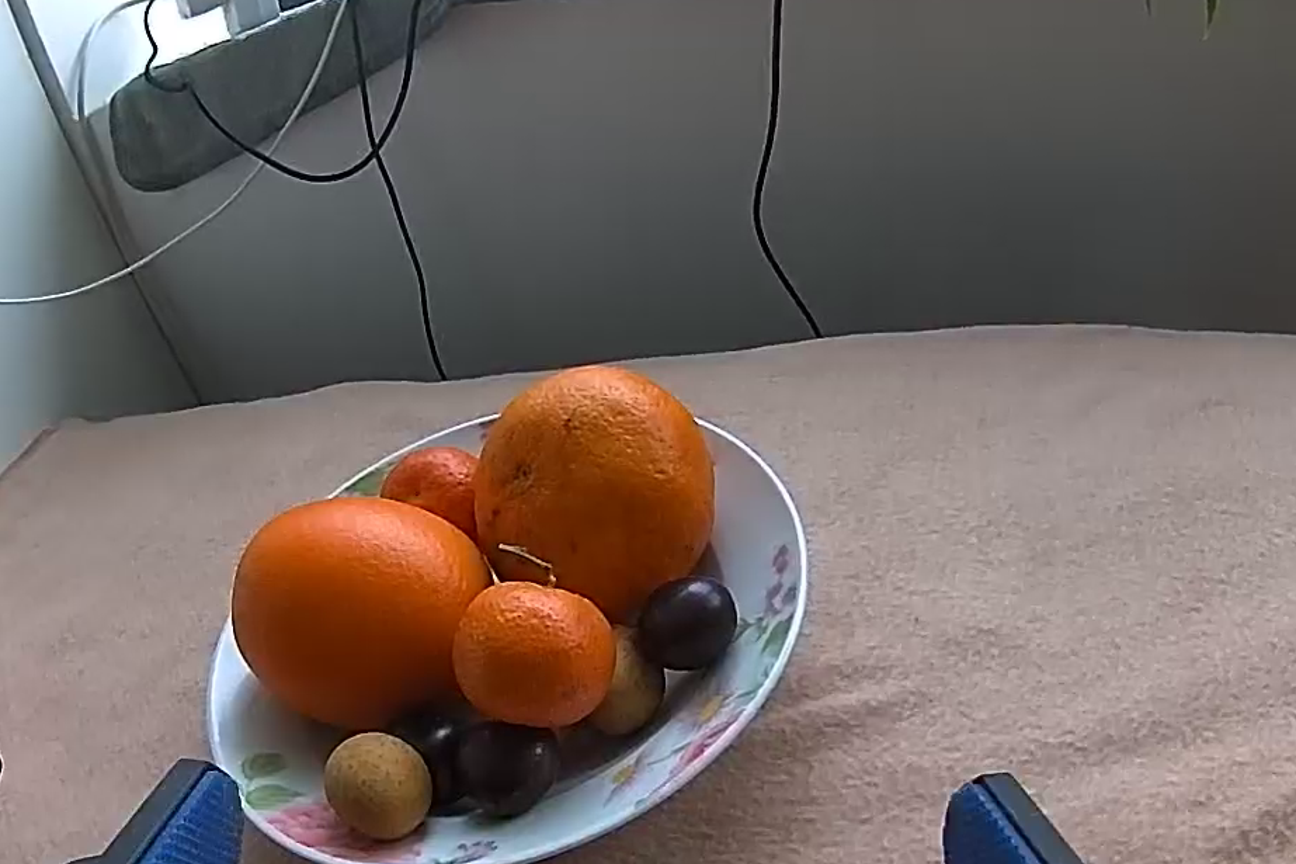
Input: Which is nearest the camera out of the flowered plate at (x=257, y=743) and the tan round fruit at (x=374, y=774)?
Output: The tan round fruit.
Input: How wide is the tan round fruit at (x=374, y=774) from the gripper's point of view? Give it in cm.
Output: Approx. 2.6 cm.
